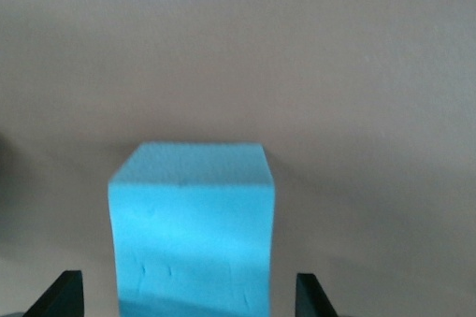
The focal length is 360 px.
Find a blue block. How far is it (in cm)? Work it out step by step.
Pixel: (192, 206)
Opposite edges: (114, 239), (270, 241)
Span in the image = sqrt((270 - 114)^2 + (241 - 239)^2) = 156 px
Actual span: about 5.5 cm
Distance = focal length * actual span / span in the image = 360 * 5.5 / 156 = 12.7 cm
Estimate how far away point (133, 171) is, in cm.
13.8
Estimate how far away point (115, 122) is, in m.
0.18
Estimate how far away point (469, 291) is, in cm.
19.8
